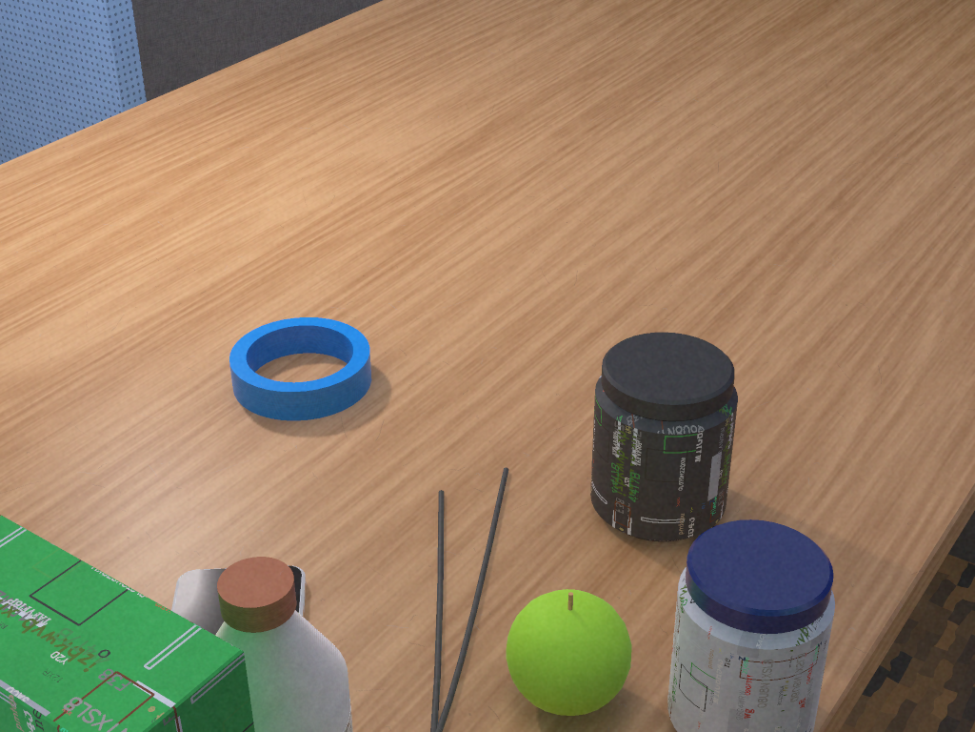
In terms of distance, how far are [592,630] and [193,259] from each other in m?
0.586

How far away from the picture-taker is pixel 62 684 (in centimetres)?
44.5

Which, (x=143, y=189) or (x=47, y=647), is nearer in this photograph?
(x=47, y=647)

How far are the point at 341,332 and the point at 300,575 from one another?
9.72 inches

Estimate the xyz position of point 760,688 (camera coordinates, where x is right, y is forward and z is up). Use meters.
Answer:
(0.130, 0.655, -0.153)

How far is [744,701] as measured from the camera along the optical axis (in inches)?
26.01

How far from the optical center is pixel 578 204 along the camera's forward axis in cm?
123.0

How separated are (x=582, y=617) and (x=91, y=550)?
320mm

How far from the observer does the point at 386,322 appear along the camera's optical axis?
1.059 m

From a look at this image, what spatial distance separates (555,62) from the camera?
5.019 feet

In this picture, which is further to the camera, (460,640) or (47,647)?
(460,640)

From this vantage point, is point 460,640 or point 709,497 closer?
point 460,640

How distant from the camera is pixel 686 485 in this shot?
810 mm

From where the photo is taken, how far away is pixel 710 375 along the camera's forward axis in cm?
80.3

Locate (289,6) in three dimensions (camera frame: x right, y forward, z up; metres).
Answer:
(-0.488, 3.400, 0.888)

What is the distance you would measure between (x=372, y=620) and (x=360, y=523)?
0.088 meters

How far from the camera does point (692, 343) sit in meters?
0.832
